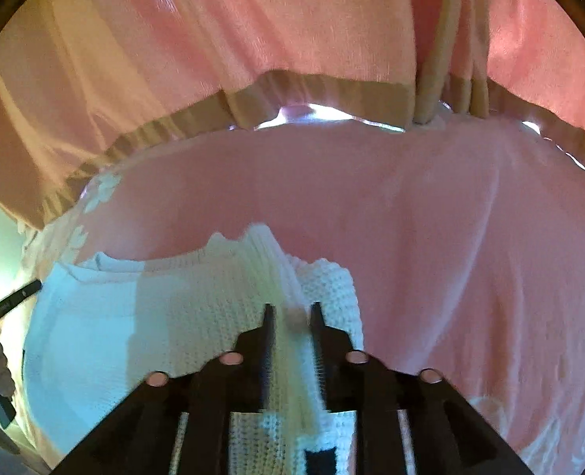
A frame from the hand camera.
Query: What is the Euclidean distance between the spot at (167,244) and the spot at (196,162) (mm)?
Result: About 145 mm
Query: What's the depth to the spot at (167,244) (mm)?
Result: About 266 mm
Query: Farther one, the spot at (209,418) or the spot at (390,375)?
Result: The spot at (390,375)
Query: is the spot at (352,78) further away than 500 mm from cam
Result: No
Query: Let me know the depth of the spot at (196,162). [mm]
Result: About 341 mm
